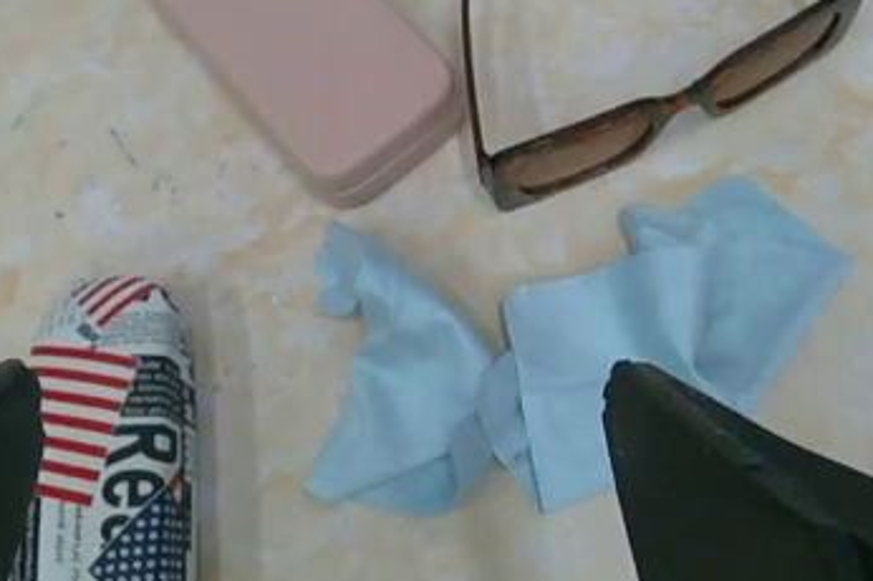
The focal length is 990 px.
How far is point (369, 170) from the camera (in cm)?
37.1
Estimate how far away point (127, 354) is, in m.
0.34
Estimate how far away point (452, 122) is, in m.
0.38
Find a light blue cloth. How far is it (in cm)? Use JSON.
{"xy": [725, 284], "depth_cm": 33.7}
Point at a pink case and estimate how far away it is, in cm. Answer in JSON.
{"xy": [357, 97], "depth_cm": 37.6}
